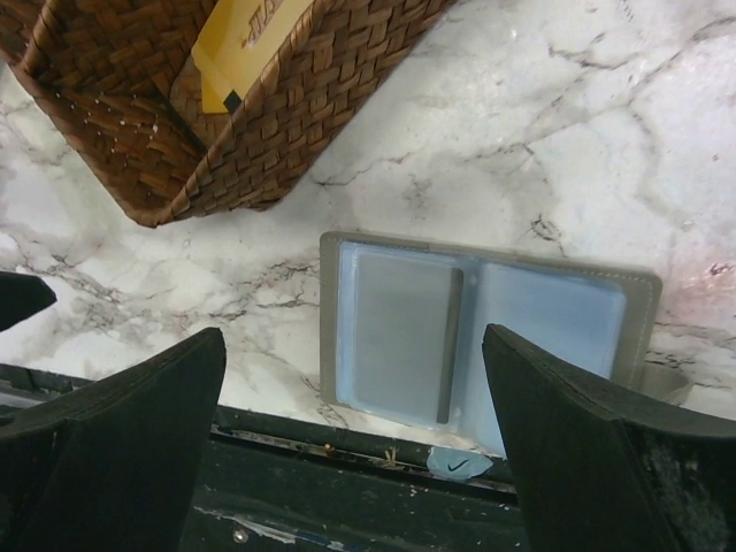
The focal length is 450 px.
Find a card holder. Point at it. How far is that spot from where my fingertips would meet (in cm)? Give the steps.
Where the fingertips would meet: at (352, 338), depth ≈ 14.9 cm
Card holder: at (407, 311), depth ≈ 22.6 cm
Ahead = object depth - fingertip depth = 22.6 - 14.9 = 7.7 cm
Right of the fingertips ≈ 2.4 cm
Down from the fingertips ≈ -0.3 cm
Total distance = √(ahead² + right² + down²) = √(7.7² + 2.4² + (-0.3)²) = 8.1 cm
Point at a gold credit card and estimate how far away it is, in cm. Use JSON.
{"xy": [244, 33], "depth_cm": 22.4}
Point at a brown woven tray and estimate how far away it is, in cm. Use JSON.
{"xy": [106, 66], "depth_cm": 21.4}
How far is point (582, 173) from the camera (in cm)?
19.0
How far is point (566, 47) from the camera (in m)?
0.18
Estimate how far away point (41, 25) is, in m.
0.18
